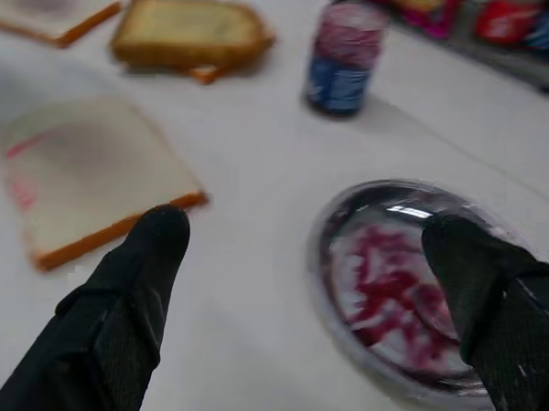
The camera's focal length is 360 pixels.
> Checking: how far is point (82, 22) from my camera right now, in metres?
about 0.363 metres
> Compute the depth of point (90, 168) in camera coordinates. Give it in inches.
about 9.3 inches
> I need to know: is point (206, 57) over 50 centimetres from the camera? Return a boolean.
false
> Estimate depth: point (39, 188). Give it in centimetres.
about 22.1 centimetres
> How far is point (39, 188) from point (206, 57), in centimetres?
about 18.0 centimetres
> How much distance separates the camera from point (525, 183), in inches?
about 11.6 inches
